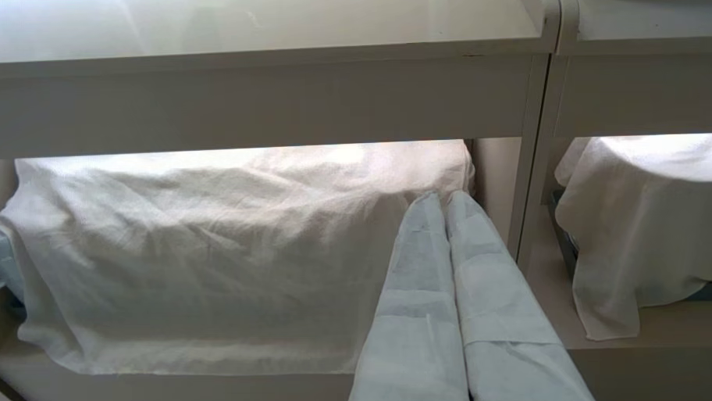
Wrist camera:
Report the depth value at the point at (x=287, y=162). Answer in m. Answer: 0.827 meters
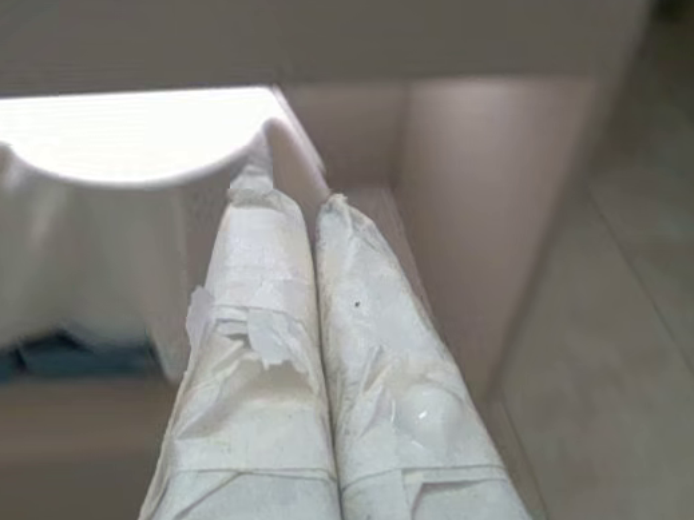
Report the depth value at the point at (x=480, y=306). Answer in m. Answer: 0.819 meters
